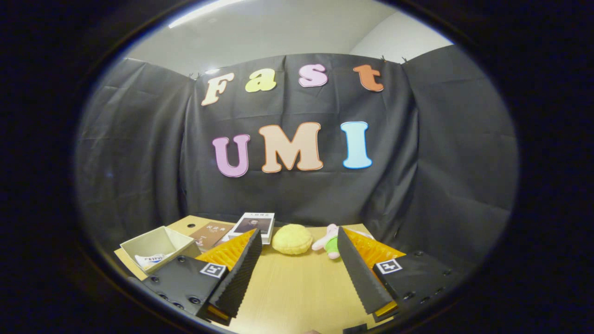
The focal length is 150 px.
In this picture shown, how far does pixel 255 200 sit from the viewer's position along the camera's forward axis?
3.227 feet

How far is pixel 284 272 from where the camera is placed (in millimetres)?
420

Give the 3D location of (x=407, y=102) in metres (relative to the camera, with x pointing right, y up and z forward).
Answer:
(0.771, 0.586, 0.781)

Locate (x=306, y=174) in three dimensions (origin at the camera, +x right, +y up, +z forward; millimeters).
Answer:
(40, -12, 922)

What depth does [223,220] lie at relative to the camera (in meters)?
0.991

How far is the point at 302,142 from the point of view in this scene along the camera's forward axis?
90.9cm

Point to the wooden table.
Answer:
[297, 287]

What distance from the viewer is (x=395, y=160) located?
0.850 metres

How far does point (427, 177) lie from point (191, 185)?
1.696 meters

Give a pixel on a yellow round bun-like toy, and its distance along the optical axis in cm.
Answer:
[292,239], 53.7 cm

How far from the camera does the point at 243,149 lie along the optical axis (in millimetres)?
960

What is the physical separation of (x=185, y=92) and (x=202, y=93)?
0.216m

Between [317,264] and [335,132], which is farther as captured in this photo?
[335,132]

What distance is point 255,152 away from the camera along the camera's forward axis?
951mm

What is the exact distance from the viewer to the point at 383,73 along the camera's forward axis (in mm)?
804

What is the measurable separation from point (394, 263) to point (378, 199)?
931mm

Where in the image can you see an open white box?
(158, 246)

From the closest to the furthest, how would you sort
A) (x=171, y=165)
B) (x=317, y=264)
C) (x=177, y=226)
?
(x=317, y=264) < (x=177, y=226) < (x=171, y=165)

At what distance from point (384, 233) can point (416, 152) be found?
675 mm

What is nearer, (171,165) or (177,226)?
(177,226)
